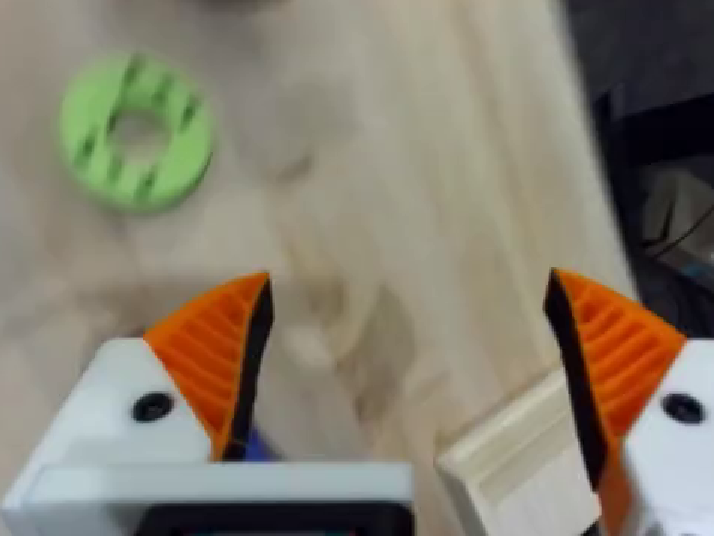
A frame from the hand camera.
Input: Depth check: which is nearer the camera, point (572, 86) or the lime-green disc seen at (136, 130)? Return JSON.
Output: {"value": "lime-green disc seen at (136, 130)"}
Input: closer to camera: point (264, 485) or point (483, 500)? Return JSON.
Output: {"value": "point (264, 485)"}
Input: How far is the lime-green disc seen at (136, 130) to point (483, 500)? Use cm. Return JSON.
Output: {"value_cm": 37.4}
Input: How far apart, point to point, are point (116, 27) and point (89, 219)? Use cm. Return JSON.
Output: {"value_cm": 12.6}
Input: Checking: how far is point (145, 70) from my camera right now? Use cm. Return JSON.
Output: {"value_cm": 36.0}
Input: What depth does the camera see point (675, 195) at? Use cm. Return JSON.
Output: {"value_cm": 162.6}
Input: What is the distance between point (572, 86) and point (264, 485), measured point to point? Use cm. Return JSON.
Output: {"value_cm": 50.3}
